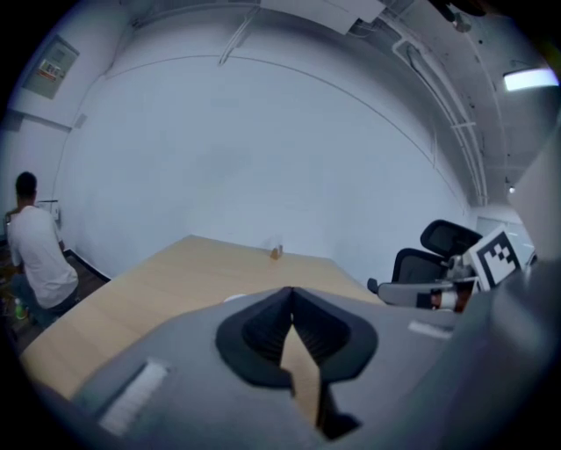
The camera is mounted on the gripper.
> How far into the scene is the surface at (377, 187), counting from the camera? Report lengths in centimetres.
93.5 cm
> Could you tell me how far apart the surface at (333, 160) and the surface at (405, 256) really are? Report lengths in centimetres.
75.6 cm
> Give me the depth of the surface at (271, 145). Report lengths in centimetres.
76.8 cm
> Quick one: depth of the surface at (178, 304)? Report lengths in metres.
0.275 m
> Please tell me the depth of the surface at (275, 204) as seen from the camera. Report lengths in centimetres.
83.1 cm
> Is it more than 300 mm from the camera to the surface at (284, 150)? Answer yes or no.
yes
